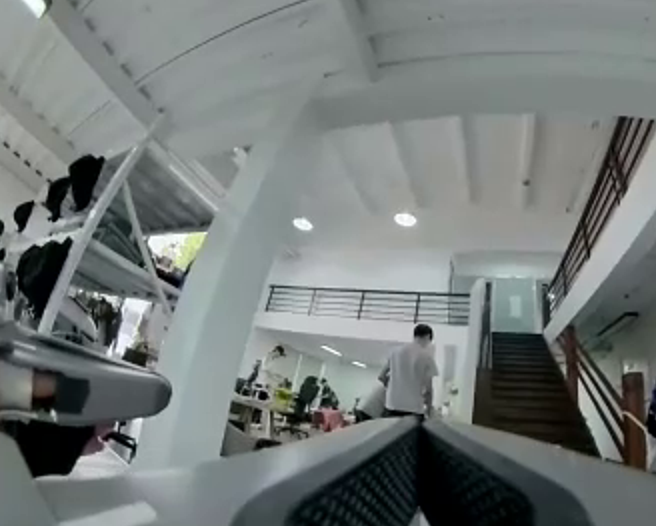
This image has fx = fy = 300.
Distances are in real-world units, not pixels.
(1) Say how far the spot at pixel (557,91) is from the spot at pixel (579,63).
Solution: In the real scene, the spot at pixel (557,91) and the spot at pixel (579,63) are separated by 0.219 m, point to point.
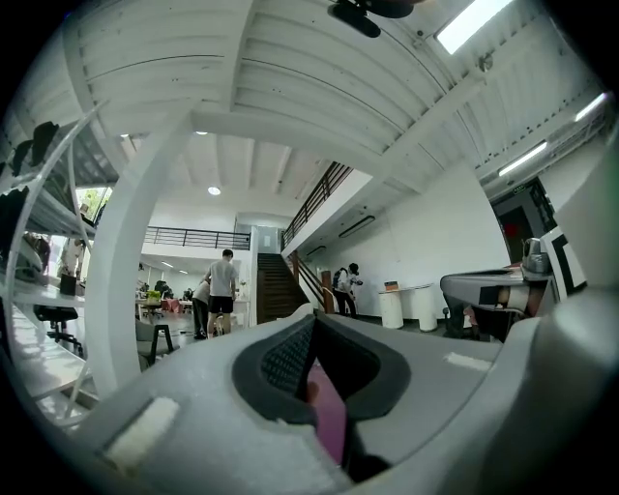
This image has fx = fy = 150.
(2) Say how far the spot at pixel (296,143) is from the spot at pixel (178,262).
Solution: In the real scene, the spot at pixel (296,143) and the spot at pixel (178,262) are separated by 6.247 m, point to point.
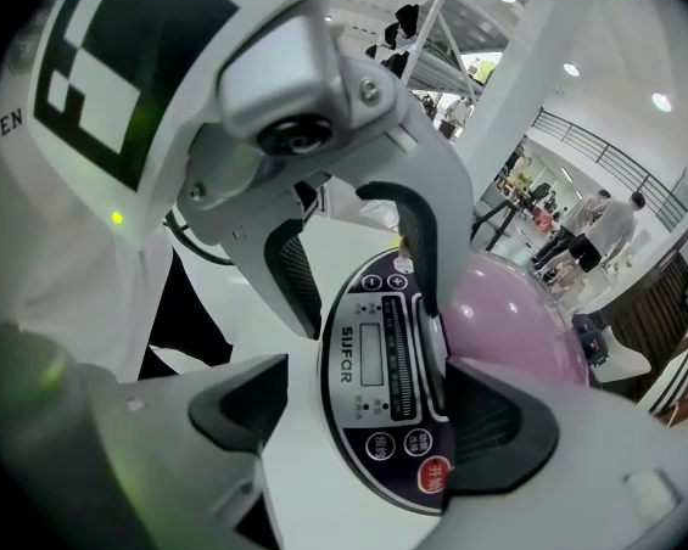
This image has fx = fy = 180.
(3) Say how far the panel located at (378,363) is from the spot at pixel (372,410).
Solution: In the real scene, the panel located at (378,363) and the spot at pixel (372,410) are separated by 0.028 m, point to point.
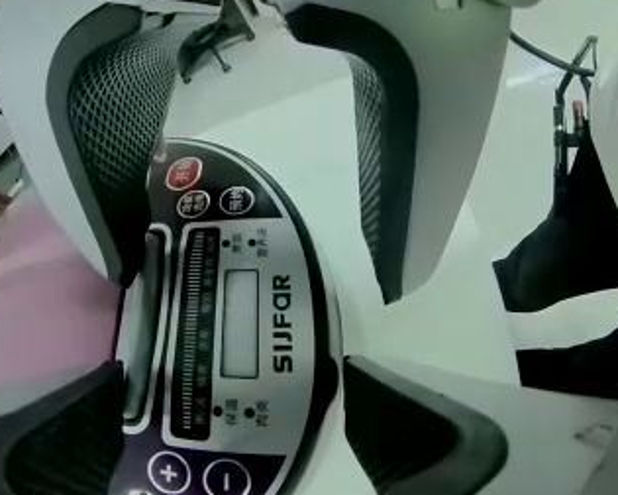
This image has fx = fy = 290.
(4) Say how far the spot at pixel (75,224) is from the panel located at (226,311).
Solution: In the real scene, the spot at pixel (75,224) and the panel located at (226,311) are separated by 0.066 m, point to point.
